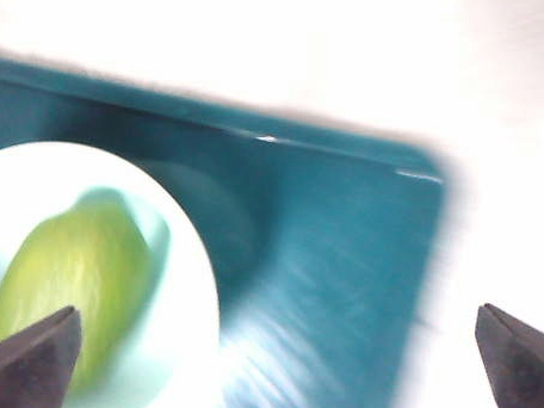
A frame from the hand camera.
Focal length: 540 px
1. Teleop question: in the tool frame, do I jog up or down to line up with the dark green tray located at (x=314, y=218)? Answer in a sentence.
To aim directly at the dark green tray located at (x=314, y=218), the end effector must shift, in its own frame, down.
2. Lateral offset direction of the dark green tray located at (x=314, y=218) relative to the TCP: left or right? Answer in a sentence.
Measured against the claw, the dark green tray lies right.
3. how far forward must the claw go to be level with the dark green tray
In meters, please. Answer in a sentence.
The fingertips would draw level with the dark green tray after a forward move of 0.109 meters.
